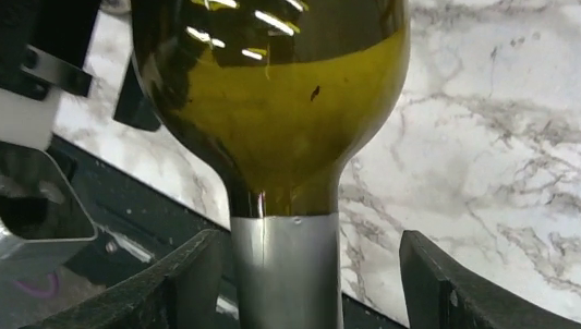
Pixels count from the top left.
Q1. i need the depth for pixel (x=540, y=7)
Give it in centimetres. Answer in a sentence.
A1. Seen from the camera, pixel (x=540, y=7) lies at a depth of 38.1 cm.

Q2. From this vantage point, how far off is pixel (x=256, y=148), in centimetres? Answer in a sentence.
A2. The depth of pixel (x=256, y=148) is 11.1 cm.

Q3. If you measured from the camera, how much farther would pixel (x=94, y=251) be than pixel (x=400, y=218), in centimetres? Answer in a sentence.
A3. The depth gap between pixel (x=400, y=218) and the farther pixel (x=94, y=251) is 11.2 cm.

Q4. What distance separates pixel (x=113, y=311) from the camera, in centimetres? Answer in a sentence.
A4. From the lens, pixel (x=113, y=311) is about 8.7 cm away.

